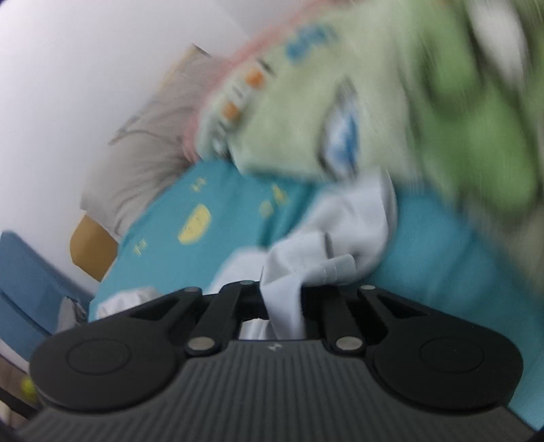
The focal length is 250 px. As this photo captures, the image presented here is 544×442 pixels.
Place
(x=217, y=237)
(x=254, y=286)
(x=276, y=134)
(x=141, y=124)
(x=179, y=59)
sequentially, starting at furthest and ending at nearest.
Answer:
(x=179, y=59) → (x=141, y=124) → (x=217, y=237) → (x=276, y=134) → (x=254, y=286)

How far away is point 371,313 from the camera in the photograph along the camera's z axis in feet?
0.239

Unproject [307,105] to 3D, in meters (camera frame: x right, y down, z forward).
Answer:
(0.029, -0.101, 0.225)

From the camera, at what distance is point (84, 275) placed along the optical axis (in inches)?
33.61

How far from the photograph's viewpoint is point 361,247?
0.137 metres

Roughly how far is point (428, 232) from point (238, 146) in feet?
0.826

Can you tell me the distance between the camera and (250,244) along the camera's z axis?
0.259 metres

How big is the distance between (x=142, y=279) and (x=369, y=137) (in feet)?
1.374

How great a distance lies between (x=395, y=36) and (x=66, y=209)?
110.8 centimetres

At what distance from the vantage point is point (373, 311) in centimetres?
7.2

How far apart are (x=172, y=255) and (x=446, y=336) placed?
0.392 metres

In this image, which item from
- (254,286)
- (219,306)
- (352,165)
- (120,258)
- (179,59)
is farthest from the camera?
(179,59)

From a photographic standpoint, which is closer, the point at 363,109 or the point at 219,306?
the point at 219,306

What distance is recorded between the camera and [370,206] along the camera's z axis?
5.70 inches

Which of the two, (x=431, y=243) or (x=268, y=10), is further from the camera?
(x=268, y=10)

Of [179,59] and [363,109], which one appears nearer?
[363,109]

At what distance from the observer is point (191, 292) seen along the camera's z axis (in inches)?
3.36

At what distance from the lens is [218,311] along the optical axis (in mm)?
73

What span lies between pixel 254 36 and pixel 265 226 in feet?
2.866

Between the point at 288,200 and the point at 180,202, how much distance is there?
0.345 metres

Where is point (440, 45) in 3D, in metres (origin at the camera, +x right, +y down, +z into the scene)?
(0.087, -0.088, 0.091)

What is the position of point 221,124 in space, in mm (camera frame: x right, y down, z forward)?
(-80, -129, 351)

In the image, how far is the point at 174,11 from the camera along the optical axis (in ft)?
2.205
